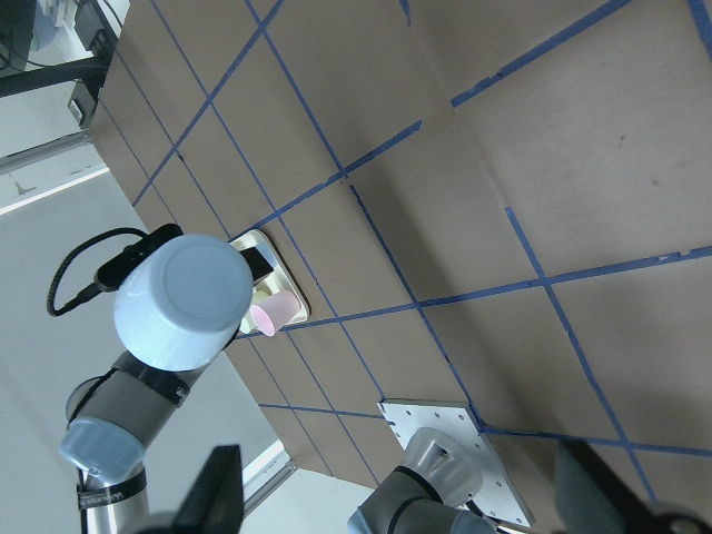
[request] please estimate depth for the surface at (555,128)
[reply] Depth: 47.9 cm.
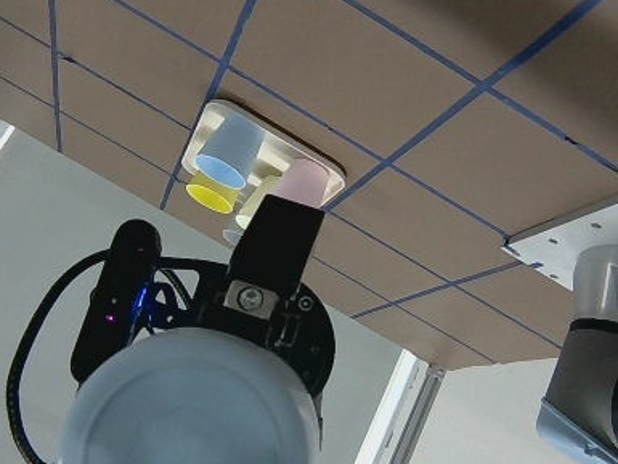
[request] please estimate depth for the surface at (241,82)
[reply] Depth: 93.3 cm.
